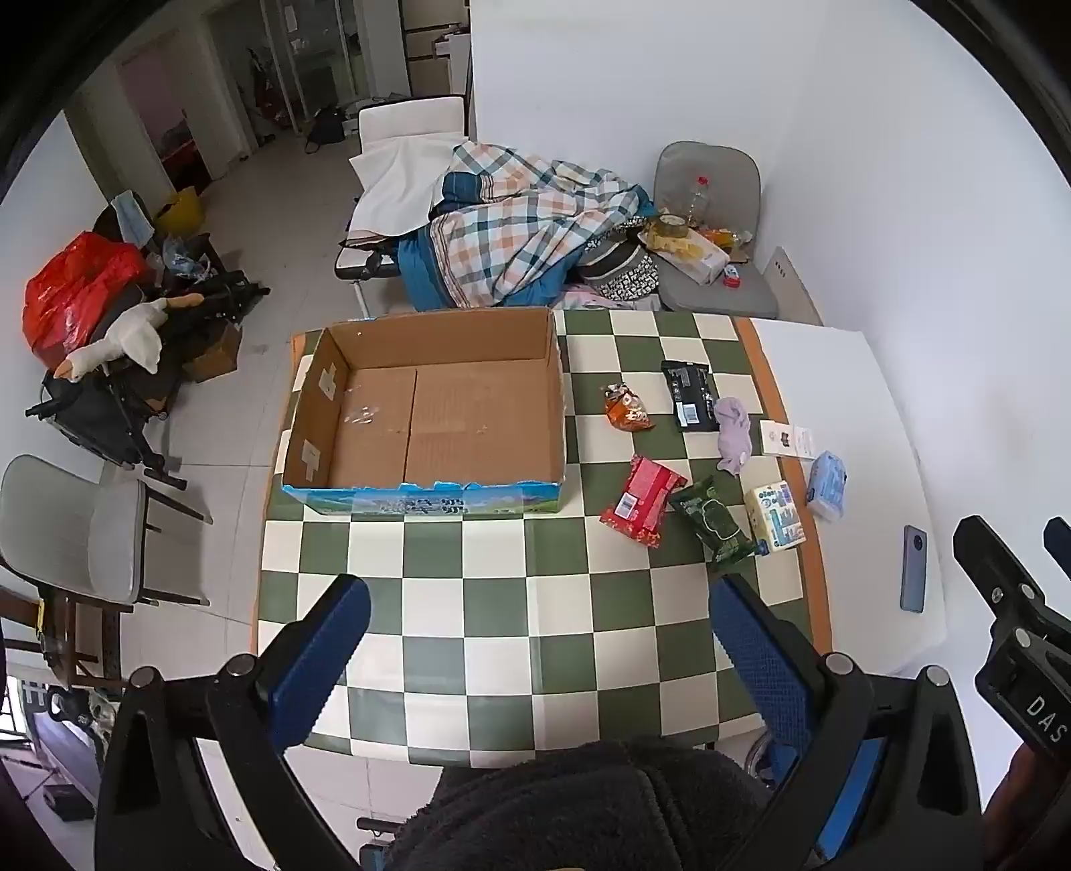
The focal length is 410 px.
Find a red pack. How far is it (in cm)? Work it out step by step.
Location: (641, 501)
Edge pixels: (626, 535), (664, 465)
Size in pixels = sqrt((664 - 626)^2 + (535 - 465)^2) = 80 px
True size: about 10.4 cm
Depth = focal length * true size / size in pixels = 410 * 10.4 / 80 = 53.3 cm
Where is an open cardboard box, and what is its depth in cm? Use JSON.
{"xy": [429, 409], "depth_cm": 57.0}
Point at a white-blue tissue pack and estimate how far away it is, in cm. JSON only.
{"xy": [777, 516], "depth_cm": 47.6}
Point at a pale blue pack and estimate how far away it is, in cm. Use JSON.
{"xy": [827, 484], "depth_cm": 50.3}
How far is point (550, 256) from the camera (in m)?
1.02
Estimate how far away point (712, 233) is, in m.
1.11
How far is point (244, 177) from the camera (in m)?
2.36
